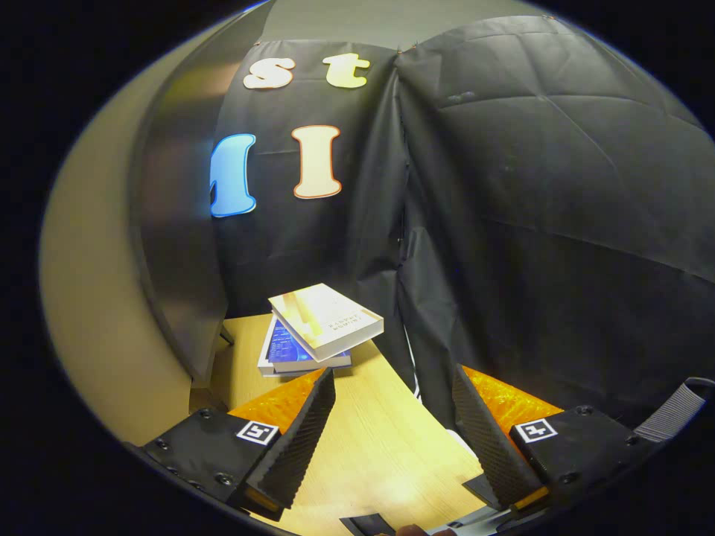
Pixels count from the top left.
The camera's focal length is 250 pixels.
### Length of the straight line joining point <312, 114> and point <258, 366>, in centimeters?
Somewhere around 87.4 centimeters.

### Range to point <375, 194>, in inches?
Around 32.5 inches.

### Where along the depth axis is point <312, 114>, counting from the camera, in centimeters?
Somewhere near 66.0 centimeters.

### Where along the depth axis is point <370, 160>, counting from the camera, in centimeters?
Roughly 80.5 centimeters from the viewpoint.

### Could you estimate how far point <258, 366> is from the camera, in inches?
About 17.3 inches from the camera.

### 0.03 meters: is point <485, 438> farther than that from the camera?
Yes

